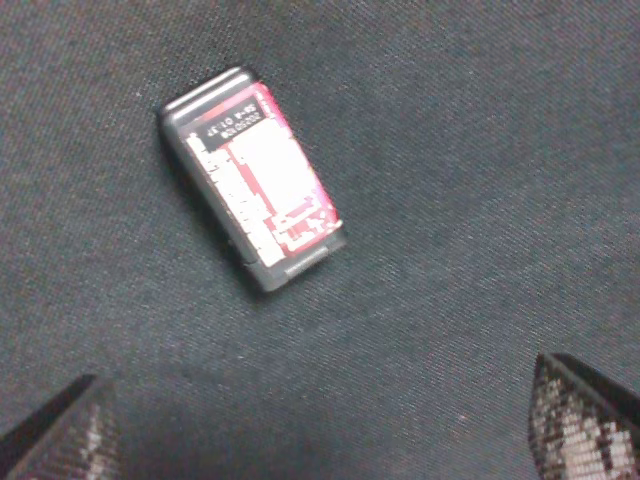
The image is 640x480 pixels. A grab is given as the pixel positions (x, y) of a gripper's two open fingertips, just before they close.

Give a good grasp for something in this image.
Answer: [[184, 207], [318, 129]]

